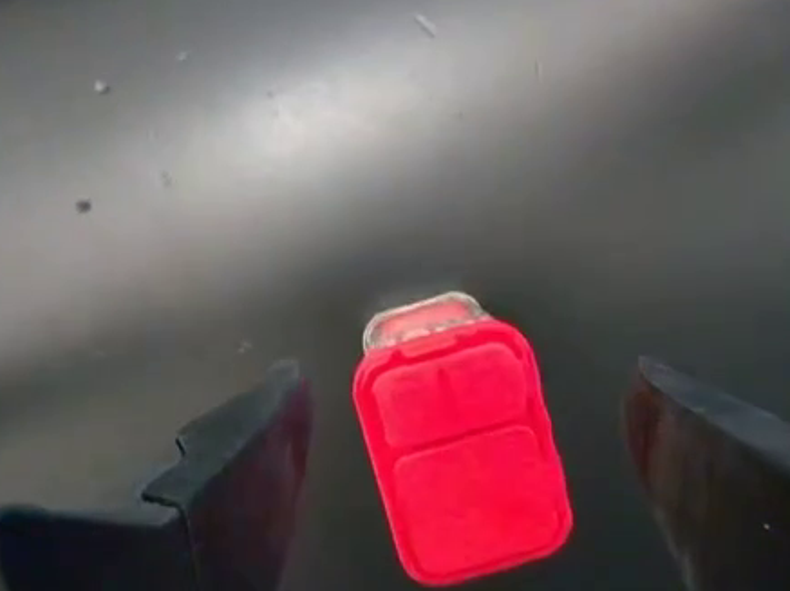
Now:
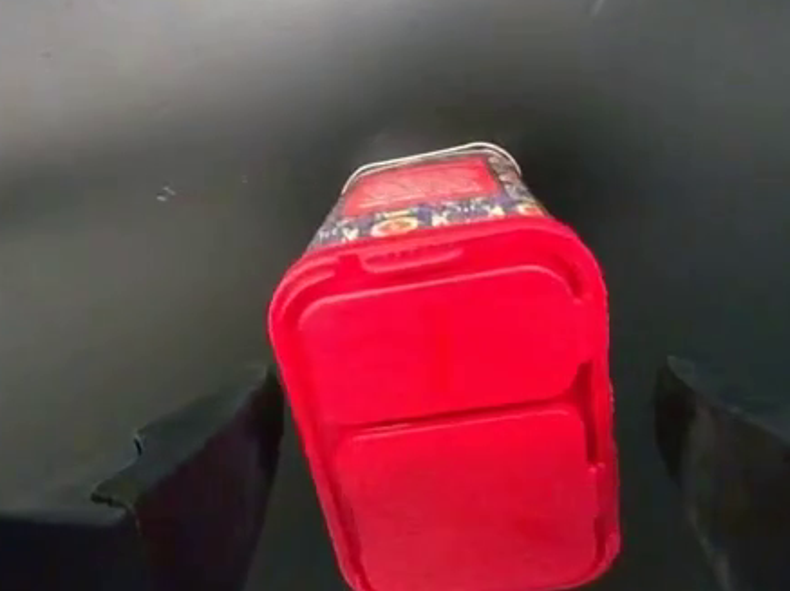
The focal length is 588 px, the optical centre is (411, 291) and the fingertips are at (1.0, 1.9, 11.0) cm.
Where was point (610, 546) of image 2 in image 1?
[566, 521]
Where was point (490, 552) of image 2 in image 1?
[491, 530]
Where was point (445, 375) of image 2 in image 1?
[454, 411]
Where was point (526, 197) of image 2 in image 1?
[485, 315]
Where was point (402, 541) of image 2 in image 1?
[435, 527]
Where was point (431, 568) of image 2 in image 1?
[454, 547]
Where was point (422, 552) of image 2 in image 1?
[449, 534]
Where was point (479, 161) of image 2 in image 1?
[454, 301]
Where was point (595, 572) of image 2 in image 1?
[558, 541]
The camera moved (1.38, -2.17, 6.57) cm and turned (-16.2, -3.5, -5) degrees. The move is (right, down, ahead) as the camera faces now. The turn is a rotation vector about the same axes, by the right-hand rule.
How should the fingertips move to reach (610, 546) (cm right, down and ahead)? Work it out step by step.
Match in image 1: (566, 521)
Lens distortion: small
With the camera's turn undone = (566, 521) rotated by (16.2, 3.5, 5) degrees = (580, 360)
Parallax in y = 360 - 546 = -186 px
Pixels from centre = 360 - 291 = 69 px
Depth = (focal length × move down - pixels from centre × move ahead) / parallax = (588 × (-2.17) - 69 × 6.57) / (-186) = (-1275.96 - 453.33) / (-186) = -1729.29 / (-186) = 9.3 cm
Right of the camera = (x - centre x) × depth / focal length = (610 - 411) × 9.3 / 588 = 3.1 cm
Down from the camera = (y - centre y) × depth / focal length = (546 - 291) × 9.3 / 588 = 4.0 cm
Offset = (right, down, depth) - fingertips = (3.1, 4.0, 9.3) - (1.0, 1.9, 11.0) = (2.1, 2.1, -1.7) cm
Would the fingertips close on that exact spot? maybe
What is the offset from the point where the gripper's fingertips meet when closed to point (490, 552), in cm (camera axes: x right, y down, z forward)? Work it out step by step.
Match in image 1: (491, 530)
Lens distortion: small
With the camera's turn undone = (491, 530) rotated by (16.2, 3.5, 5) degrees = (508, 360)
Parallax in y = 360 - 552 = -192 px
Pixels from centre = 360 - 291 = 69 px
Depth = (focal length × move down - pixels from centre × move ahead) / parallax = (588 × (-2.17) - 69 × 6.57) / (-192) = (-1275.96 - 453.33) / (-192) = -1729.29 / (-192) = 9.0 cm
Right of the camera = (x - centre x) × depth / focal length = (490 - 411) × 9.0 / 588 = 1.2 cm
Down from the camera = (y - centre y) × depth / focal length = (552 - 291) × 9.0 / 588 = 4.0 cm
Offset = (right, down, depth) - fingertips = (1.2, 4.0, 9.0) - (1.0, 1.9, 11.0) = (0.2, 2.1, -2.0) cm
Would the fingertips close on that exact spot? maybe
